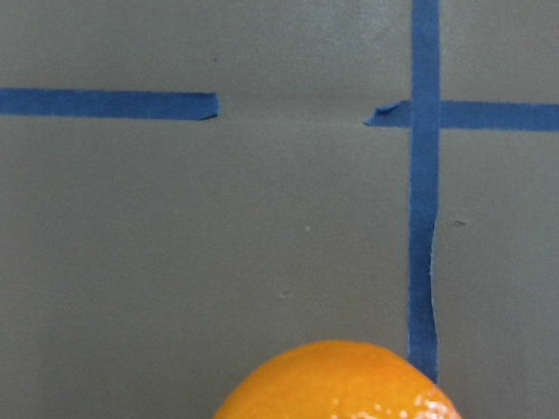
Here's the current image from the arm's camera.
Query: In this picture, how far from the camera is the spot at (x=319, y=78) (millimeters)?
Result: Around 171 millimeters.
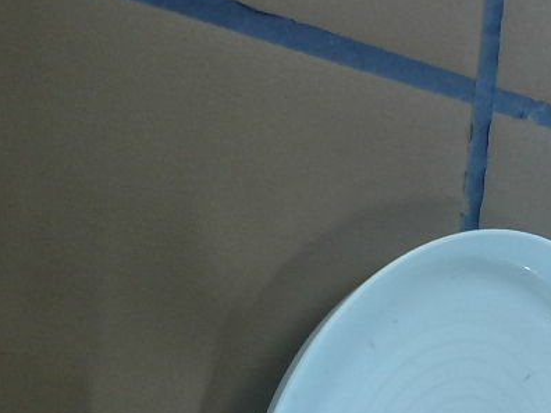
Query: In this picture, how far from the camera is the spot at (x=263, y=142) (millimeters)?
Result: Around 210 millimeters.
